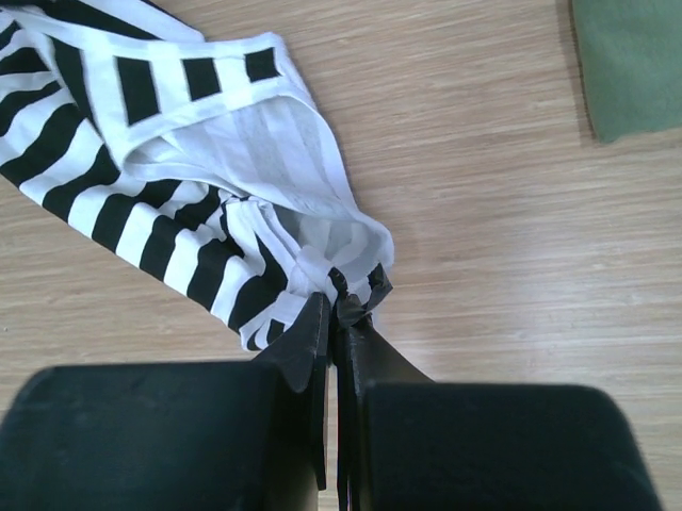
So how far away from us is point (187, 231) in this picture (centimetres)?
Its depth is about 26.7cm.
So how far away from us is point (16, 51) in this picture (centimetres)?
Its depth is about 29.6cm.
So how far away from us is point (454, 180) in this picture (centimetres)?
Its depth is about 25.6cm.
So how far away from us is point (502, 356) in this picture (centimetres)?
Its depth is about 25.2cm.
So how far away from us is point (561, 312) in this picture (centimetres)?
Its depth is about 24.3cm.
